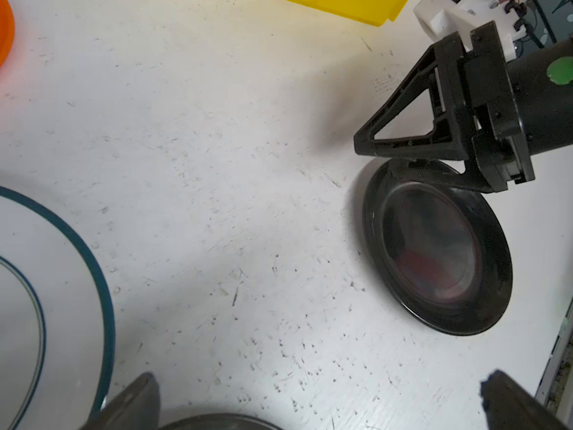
Prompt: how much do we shift the wrist sideways to center the fingers on the black plate located at (435,239)
Response: That's 104mm to the right.

Prompt: Along the approach axis only, how far from the fingertips to the black plate located at (435,239)?
Response: 189mm more.

